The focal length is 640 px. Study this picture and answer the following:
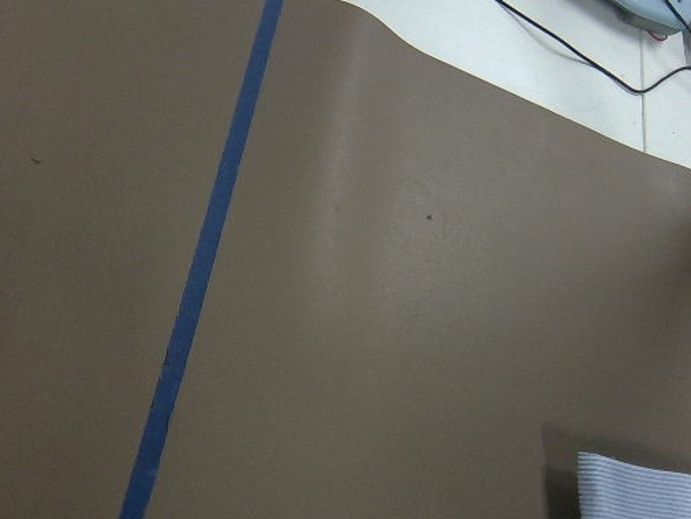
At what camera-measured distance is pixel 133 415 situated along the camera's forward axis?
0.28 metres

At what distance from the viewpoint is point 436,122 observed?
1.325 ft

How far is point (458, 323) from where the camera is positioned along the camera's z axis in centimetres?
36.3

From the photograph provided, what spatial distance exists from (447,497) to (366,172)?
0.602ft

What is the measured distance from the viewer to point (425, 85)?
0.41 m

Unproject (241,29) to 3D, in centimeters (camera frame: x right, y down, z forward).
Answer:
(-6.0, -13.2, 36.7)

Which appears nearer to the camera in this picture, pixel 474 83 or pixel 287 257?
pixel 287 257

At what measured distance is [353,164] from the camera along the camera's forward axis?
36.8 centimetres

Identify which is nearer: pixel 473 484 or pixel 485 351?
pixel 473 484

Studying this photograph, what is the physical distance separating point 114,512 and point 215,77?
0.23 metres

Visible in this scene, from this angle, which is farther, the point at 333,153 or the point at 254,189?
the point at 333,153

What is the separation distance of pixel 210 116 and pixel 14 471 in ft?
0.64

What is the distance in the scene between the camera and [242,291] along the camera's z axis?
1.039 ft

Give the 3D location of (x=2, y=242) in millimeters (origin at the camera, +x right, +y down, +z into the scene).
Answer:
(-152, -8, 280)

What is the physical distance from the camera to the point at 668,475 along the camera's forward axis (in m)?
0.37

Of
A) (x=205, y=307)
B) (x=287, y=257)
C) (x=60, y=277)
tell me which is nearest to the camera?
(x=60, y=277)

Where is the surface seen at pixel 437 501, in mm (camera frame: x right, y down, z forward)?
(47, 124, 323)

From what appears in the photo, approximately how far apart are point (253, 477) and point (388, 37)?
278mm

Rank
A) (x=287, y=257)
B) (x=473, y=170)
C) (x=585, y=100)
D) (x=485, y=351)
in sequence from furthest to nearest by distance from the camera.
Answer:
(x=585, y=100)
(x=473, y=170)
(x=485, y=351)
(x=287, y=257)

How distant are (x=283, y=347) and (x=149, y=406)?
69mm

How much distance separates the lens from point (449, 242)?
1.241 feet

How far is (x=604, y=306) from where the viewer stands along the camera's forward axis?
41.1cm

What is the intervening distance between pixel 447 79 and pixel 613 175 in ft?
0.47
